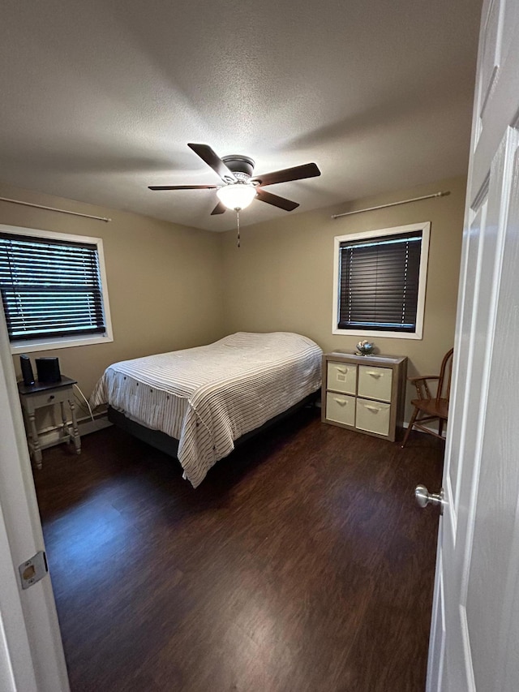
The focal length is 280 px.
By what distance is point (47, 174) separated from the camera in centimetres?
224

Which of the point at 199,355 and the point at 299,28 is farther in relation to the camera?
the point at 199,355

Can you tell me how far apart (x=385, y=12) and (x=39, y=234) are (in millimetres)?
3011

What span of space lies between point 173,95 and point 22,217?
2020 mm

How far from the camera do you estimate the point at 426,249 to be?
8.80 ft

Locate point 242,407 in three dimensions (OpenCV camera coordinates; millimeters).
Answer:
(-133, 495, 2246)

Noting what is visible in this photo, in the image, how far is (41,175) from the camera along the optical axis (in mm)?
2268

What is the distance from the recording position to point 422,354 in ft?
9.32

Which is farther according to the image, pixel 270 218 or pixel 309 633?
pixel 270 218

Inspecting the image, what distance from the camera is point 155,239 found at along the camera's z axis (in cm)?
345

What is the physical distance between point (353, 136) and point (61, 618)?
10.1 ft

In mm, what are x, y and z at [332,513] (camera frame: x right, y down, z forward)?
(481, 1107, 1855)

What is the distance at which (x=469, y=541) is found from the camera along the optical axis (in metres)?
0.46

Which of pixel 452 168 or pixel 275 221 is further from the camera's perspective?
pixel 275 221

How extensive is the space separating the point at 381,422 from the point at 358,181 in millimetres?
2275

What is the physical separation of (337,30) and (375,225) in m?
2.00

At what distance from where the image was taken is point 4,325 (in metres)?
0.51

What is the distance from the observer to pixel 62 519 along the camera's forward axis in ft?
6.11

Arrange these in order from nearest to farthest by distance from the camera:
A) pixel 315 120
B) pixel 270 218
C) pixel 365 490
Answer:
pixel 315 120
pixel 365 490
pixel 270 218

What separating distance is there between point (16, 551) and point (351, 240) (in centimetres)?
337

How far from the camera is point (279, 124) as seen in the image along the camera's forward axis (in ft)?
5.58

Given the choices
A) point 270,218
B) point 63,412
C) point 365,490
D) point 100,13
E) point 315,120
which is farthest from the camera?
point 270,218

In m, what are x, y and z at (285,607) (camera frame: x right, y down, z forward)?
(0.12, 1.21, 1.30)
